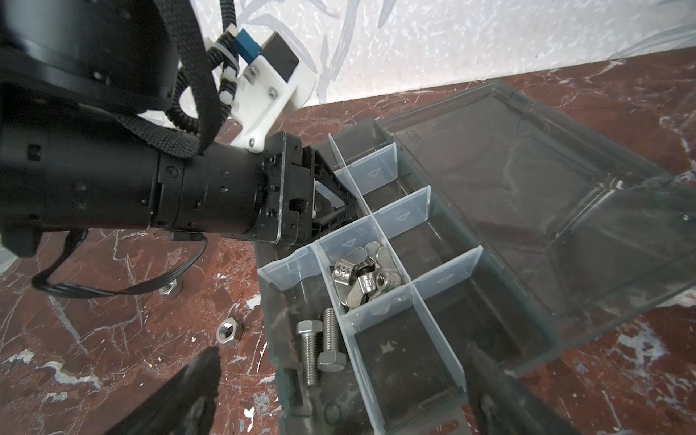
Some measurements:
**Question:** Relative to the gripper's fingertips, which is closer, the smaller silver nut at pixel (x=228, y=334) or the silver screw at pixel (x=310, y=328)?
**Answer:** The silver screw

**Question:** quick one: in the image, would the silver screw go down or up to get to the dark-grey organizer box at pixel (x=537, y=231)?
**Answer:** Up

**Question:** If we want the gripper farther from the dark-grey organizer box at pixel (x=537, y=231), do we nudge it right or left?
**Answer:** Left

